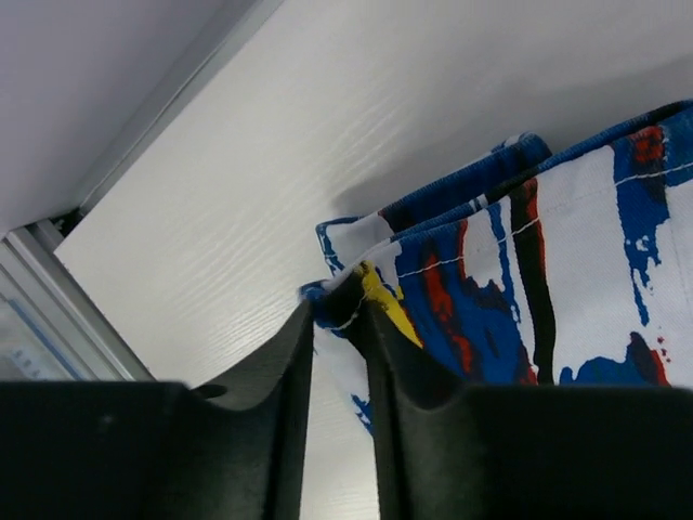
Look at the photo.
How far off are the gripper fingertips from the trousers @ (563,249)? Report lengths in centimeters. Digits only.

8.3

